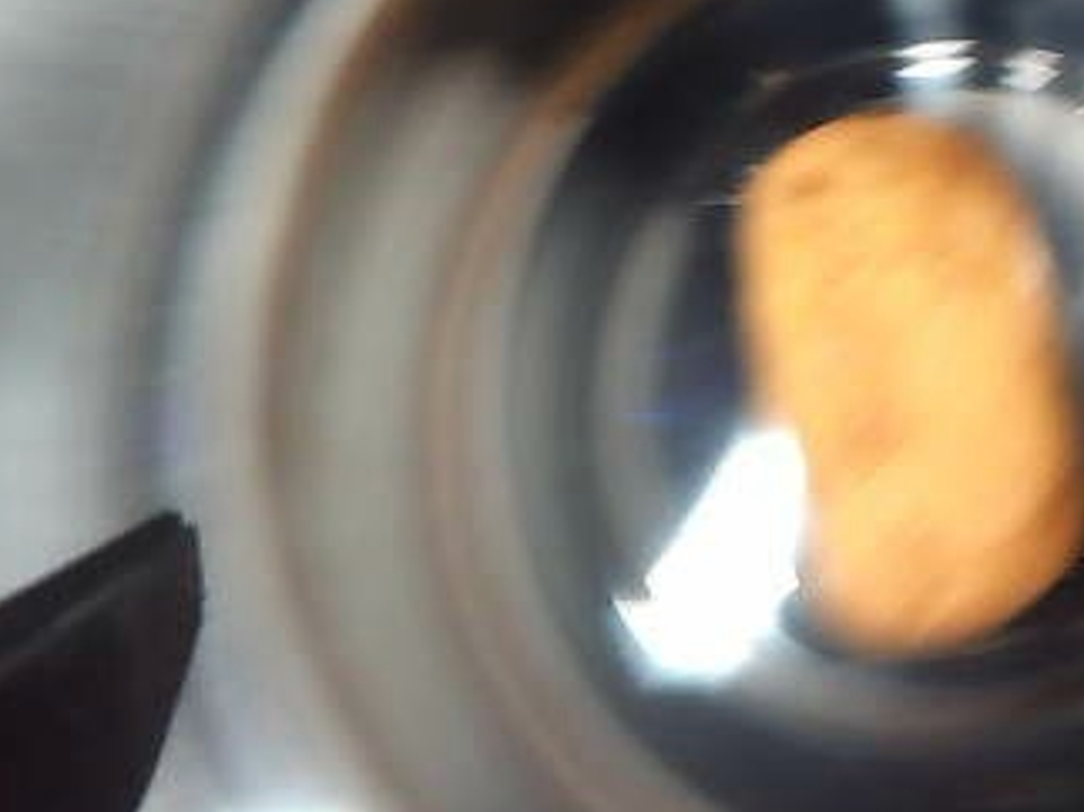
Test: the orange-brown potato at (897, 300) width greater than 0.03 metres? yes
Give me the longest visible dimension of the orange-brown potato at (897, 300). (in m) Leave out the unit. 0.092
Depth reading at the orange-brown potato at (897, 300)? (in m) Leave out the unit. 0.249
